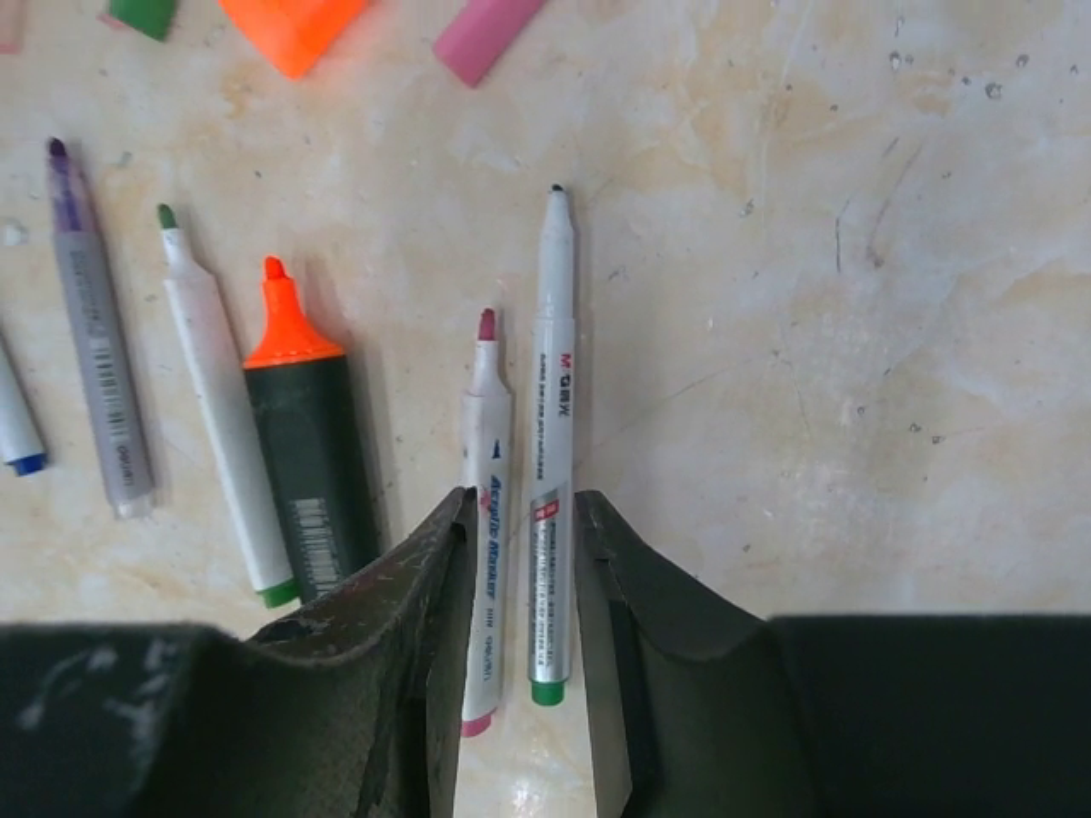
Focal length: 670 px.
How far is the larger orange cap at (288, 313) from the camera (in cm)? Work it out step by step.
Real span ≈ 2.6 cm
Edges: (282, 263), (294, 361)
Span in the image = √((294 - 282)² + (361 - 263)²) = 99 px
Depth = focal length · real span / span in the image = 670 · 2.6 / 99 = 17.6 cm
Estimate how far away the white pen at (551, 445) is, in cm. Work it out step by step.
Real span ≈ 13.1 cm
Edges: (548, 704), (556, 186)
Span in the image = √((556 - 548)² + (704 - 186)²) = 518 px
Depth = focal length · real span / span in the image = 670 · 13.1 / 518 = 16.9 cm
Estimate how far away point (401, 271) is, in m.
0.172
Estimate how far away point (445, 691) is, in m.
0.096
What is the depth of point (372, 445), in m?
0.180
